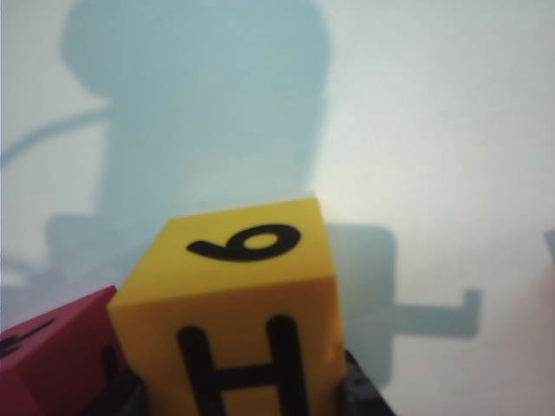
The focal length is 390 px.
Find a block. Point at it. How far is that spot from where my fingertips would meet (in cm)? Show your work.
Where the fingertips would meet: at (246, 366), depth ~ 9.5 cm
Block: at (226, 318), depth ~ 8.3 cm
Ahead = object depth - fingertip depth = 8.3 - 9.5 = -1.2 cm
Right of the fingertips ~ -0.3 cm
Down from the fingertips ~ -1.5 cm
Distance = sqrt(ahead**2 + right**2 + down**2) = sqrt((-1.2)**2 + (-0.3)**2 + (-1.5)**2) = 1.9 cm
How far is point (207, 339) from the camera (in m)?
0.084
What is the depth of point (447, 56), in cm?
11.9
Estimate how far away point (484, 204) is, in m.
0.128
